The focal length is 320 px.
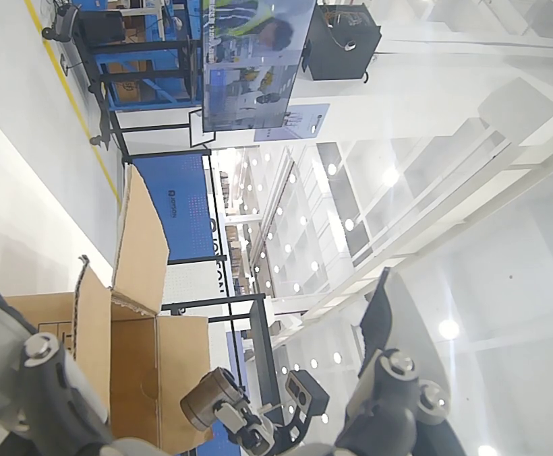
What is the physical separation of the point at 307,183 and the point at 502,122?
2839 millimetres

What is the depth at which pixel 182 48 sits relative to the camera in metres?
2.57

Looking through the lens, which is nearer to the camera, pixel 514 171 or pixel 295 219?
pixel 514 171

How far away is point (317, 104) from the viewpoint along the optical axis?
3.50 metres

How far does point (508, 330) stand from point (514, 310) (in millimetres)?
273

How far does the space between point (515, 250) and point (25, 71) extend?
5.68 metres

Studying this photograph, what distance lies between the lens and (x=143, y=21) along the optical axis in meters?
2.78

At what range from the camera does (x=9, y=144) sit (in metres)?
0.37

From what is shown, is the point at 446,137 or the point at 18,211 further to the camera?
the point at 446,137

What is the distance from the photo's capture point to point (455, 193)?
4562 millimetres

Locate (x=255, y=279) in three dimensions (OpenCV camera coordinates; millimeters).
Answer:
(-406, 984, 6191)

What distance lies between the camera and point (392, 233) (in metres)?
5.38

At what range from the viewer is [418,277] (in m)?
5.52

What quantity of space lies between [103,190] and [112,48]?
1.21m

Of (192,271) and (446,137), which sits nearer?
(192,271)

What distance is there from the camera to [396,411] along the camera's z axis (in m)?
0.07

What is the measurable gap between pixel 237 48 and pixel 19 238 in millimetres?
2592

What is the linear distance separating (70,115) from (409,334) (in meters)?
2.76

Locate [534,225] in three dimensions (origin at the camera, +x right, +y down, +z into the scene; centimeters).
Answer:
(349.1, -3.0, 480.8)

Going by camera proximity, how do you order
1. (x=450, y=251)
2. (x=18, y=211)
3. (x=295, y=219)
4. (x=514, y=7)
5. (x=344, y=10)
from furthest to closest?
(x=295, y=219), (x=450, y=251), (x=514, y=7), (x=344, y=10), (x=18, y=211)

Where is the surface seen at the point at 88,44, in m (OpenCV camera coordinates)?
(-1.356, -1.355, 2.238)

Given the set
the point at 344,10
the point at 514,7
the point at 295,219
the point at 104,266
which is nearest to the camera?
the point at 104,266

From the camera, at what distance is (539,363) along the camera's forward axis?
4450 mm
